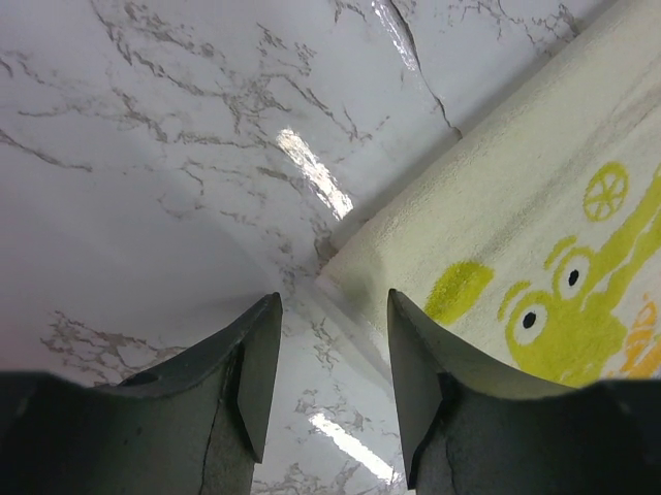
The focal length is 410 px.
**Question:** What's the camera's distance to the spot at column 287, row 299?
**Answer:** roughly 15.5 centimeters

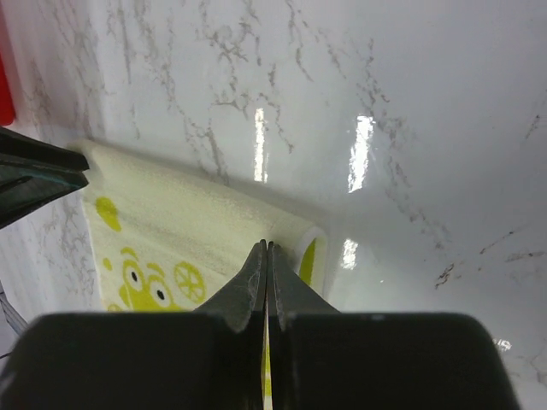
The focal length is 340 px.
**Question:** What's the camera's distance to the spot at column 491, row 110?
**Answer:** roughly 10.7 centimeters

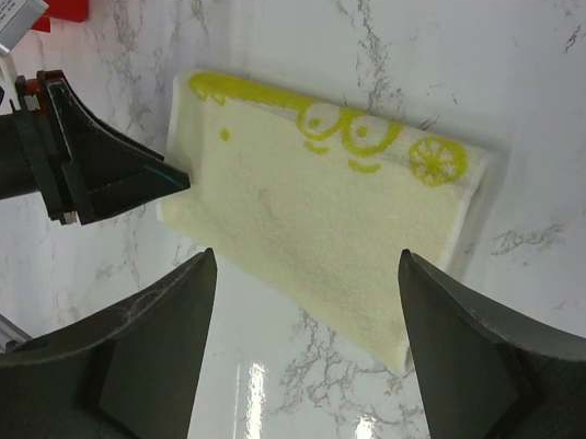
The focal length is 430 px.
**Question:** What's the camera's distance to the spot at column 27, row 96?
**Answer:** roughly 27.3 centimeters

